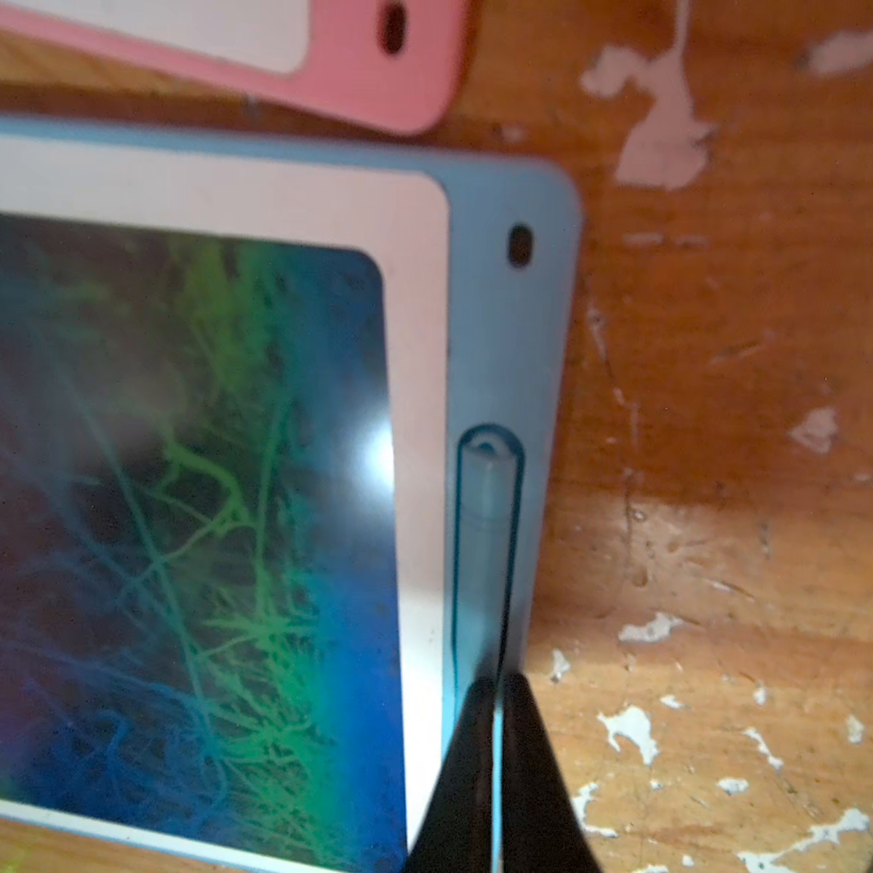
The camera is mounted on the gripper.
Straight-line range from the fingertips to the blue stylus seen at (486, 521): 1.6 inches.
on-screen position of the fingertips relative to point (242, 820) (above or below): Above.
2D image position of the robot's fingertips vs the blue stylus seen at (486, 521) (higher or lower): Lower.
